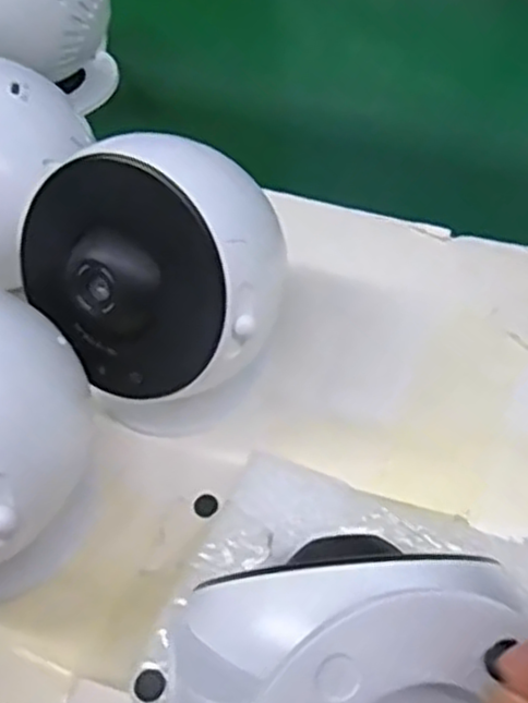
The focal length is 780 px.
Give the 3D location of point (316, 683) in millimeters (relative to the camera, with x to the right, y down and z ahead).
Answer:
(12, 72, 172)

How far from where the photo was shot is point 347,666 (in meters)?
0.173

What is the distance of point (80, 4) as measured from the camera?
0.464 metres

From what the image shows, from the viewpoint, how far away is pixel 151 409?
37.0 cm

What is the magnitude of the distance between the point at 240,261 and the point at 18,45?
0.264 m

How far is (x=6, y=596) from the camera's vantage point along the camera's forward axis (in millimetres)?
331

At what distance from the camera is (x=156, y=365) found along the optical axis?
1.031 feet

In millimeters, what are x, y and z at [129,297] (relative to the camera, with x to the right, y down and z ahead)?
(-52, -22, 311)

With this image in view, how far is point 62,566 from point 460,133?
1.190m

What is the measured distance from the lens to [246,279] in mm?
295

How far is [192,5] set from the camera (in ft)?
4.006

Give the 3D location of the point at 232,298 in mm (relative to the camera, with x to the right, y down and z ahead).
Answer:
(-11, -20, 294)

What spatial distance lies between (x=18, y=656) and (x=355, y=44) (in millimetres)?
1190

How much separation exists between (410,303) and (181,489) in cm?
14.4

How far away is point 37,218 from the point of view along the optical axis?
0.322 meters

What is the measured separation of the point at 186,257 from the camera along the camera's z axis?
11.71 inches
